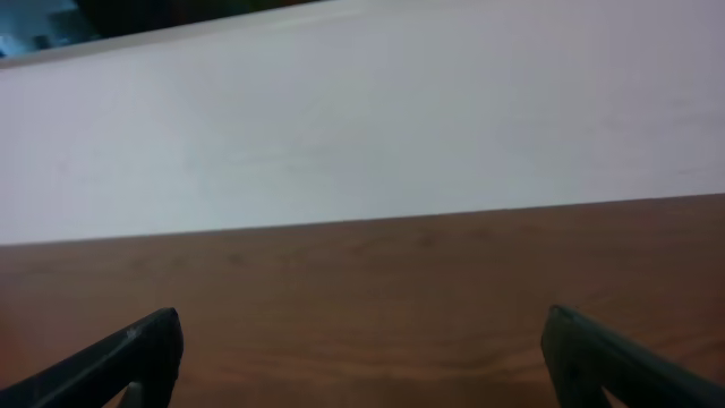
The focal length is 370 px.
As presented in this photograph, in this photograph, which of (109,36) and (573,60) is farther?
(109,36)

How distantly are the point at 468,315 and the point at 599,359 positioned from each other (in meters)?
0.40

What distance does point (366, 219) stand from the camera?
0.69 meters

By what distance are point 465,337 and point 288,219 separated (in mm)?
409

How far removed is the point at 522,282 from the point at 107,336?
570 millimetres

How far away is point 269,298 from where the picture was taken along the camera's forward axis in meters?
0.53

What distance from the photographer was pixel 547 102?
0.57 m

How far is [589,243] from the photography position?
533 mm

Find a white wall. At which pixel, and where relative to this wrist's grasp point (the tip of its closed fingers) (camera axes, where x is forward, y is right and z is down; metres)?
[374,126], offset (0.521, 0.026, -0.162)

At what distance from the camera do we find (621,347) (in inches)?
2.80

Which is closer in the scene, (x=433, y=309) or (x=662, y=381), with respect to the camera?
(x=662, y=381)

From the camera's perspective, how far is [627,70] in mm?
535

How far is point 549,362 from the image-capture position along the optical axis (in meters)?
0.09

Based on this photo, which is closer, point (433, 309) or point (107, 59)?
point (433, 309)

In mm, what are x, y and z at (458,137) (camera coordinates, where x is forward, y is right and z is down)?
(607, 164, -107)

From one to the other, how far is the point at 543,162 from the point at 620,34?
20.5cm

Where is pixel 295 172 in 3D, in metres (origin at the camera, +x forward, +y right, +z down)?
(0.668, -0.116, -0.053)

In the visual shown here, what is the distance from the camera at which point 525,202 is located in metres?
0.64
